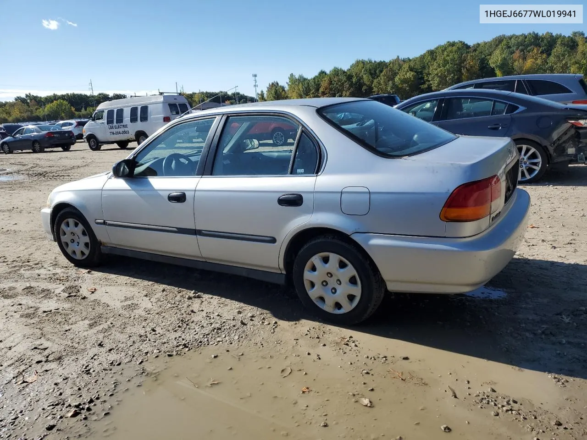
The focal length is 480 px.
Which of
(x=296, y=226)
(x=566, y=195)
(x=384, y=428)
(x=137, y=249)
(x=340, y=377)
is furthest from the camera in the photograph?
(x=566, y=195)

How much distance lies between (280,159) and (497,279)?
7.19ft

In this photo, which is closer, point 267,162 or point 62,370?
point 62,370

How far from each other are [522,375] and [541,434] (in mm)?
526

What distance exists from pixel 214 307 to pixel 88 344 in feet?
3.29

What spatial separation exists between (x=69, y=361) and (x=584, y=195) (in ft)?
23.4

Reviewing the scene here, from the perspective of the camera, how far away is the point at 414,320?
3.63m

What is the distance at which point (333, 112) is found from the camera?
3.78 meters

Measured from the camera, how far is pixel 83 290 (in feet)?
15.1

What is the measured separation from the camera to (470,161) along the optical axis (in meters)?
3.13

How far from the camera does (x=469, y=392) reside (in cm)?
273

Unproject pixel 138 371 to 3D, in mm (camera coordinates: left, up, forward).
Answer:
(1014, -987, 3158)

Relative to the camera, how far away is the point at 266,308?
4.00 meters

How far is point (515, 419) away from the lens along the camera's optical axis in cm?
248

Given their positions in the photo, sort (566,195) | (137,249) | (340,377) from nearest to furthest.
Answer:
(340,377) → (137,249) → (566,195)

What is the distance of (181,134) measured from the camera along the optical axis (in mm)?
4469

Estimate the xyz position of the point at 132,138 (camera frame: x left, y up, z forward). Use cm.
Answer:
(739, 375, 2216)

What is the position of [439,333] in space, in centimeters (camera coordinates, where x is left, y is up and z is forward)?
(-103, -81, 342)

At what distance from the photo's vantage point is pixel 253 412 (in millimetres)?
2676

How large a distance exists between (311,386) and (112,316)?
6.53 feet

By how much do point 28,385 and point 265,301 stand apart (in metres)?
1.83

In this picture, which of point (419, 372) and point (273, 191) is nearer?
point (419, 372)

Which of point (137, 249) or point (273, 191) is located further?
point (137, 249)
